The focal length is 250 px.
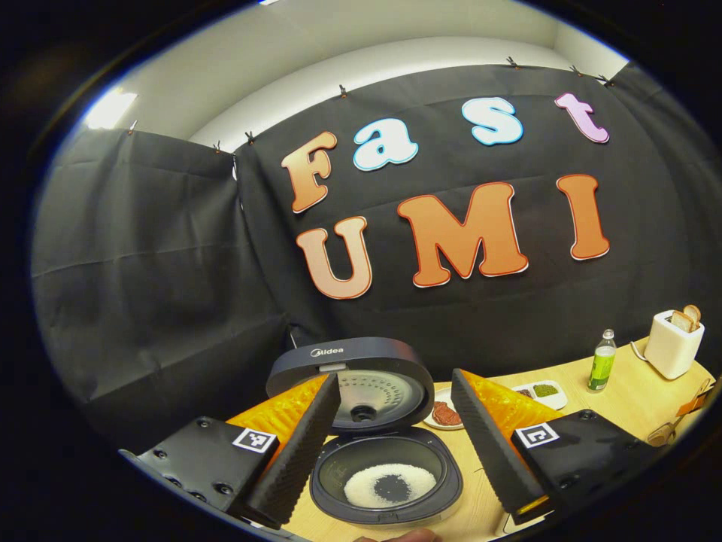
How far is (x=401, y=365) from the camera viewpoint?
0.250 m

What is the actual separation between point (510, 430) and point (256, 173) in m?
1.305

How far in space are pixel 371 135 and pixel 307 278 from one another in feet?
2.316

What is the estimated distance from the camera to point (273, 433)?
3.04 inches

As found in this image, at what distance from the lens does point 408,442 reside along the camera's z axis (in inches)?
11.37

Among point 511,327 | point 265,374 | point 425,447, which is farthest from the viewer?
point 265,374

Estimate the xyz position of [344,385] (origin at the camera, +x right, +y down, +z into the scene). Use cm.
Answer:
(-2.6, 17.6, 29.2)

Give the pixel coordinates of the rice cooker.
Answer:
(385, 489)

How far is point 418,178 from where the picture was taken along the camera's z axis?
701 mm

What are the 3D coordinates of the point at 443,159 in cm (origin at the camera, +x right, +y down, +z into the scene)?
(25.0, -40.2, 65.3)

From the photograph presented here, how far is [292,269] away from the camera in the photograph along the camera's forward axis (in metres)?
1.042

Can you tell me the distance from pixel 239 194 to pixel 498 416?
1342mm

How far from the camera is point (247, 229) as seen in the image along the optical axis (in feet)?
3.592

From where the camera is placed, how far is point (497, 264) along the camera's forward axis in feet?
2.036

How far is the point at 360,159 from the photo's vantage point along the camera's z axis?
793 mm

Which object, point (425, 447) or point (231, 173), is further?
point (231, 173)

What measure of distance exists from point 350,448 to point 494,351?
1.902ft

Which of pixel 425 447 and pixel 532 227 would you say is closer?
pixel 425 447
